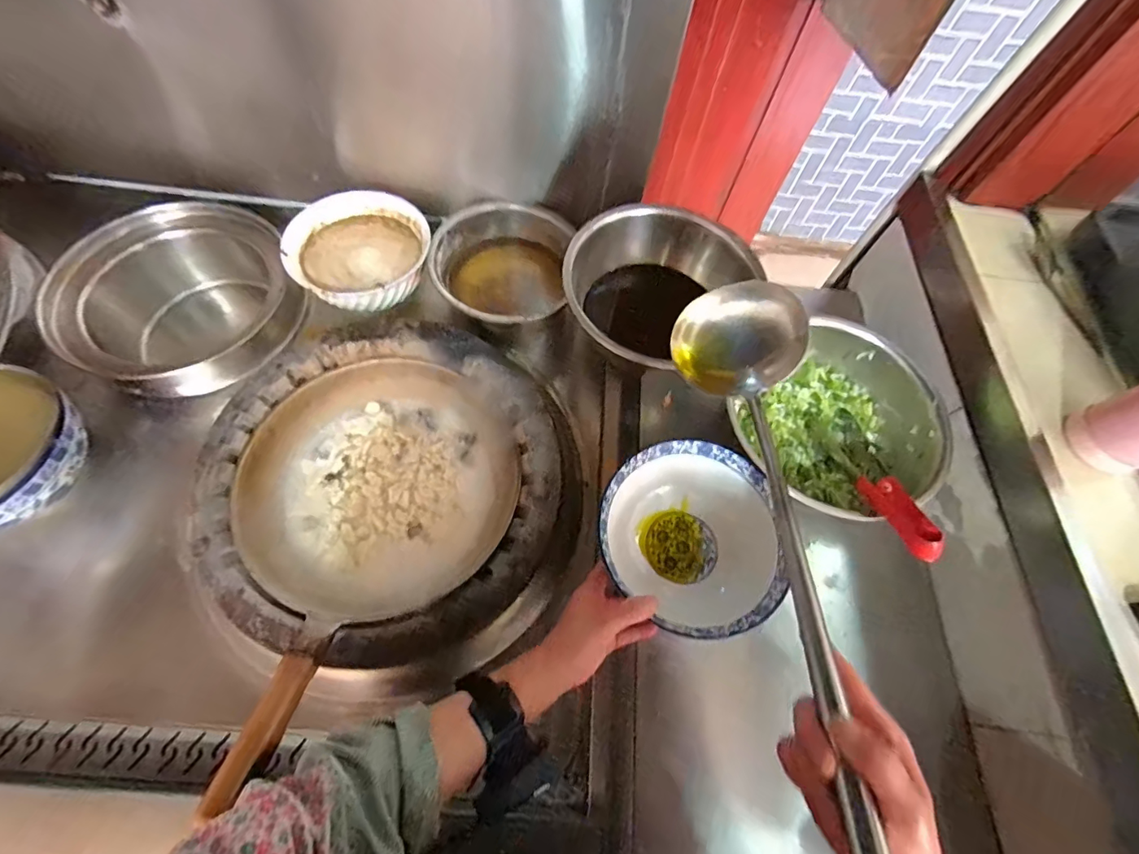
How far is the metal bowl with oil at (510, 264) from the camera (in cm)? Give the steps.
Edge pixels: (427, 263), (562, 263)
Actual size ~ 20.4 cm
Size in the image = 562 - 427 = 135 px
Focal length ~ 480 px
Distance = focal length * actual size / size in the image = 480 * 20.4 / 135 = 72.5 cm
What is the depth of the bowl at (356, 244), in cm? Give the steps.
Edge pixels: (280, 245), (430, 245)
Actual size ~ 22.0 cm
Size in the image = 430 - 280 = 150 px
Distance = focal length * actual size / size in the image = 480 * 22.0 / 150 = 70.4 cm
